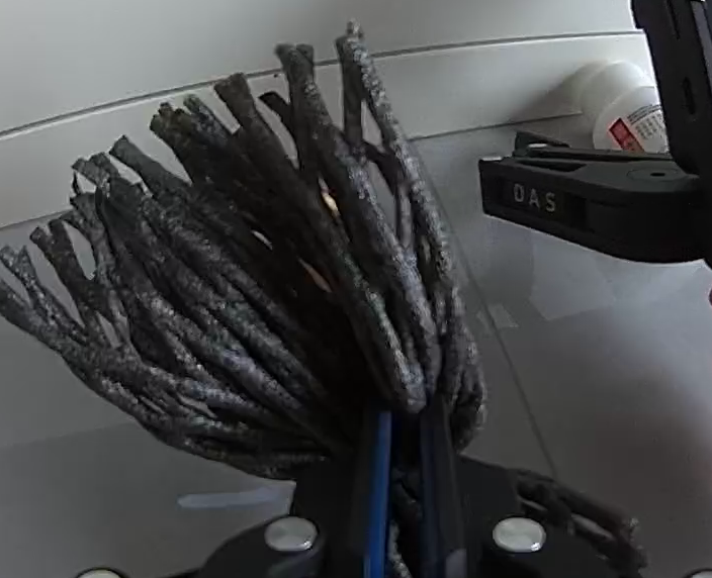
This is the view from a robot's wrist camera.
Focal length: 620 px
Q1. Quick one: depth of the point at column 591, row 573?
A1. around 0.068 m

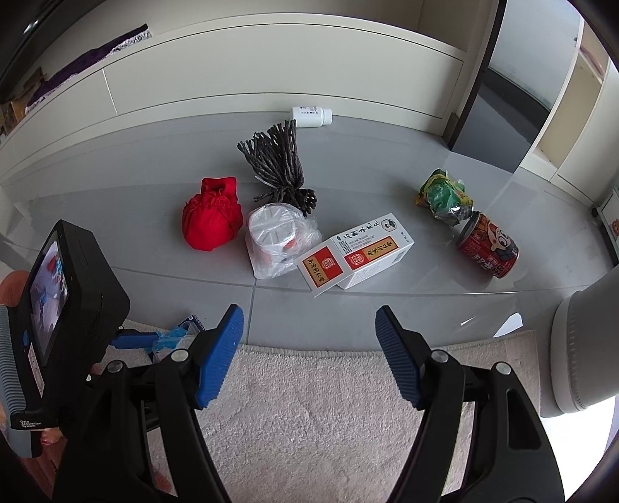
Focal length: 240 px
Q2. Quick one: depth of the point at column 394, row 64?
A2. around 0.362 m

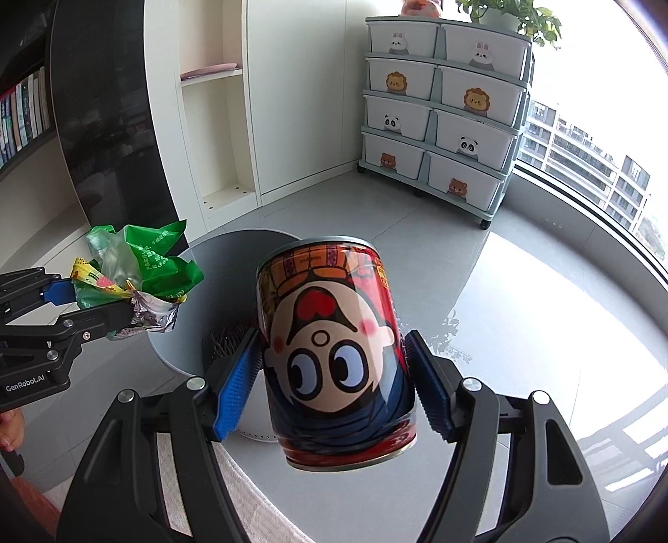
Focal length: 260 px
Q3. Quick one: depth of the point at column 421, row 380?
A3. around 0.088 m

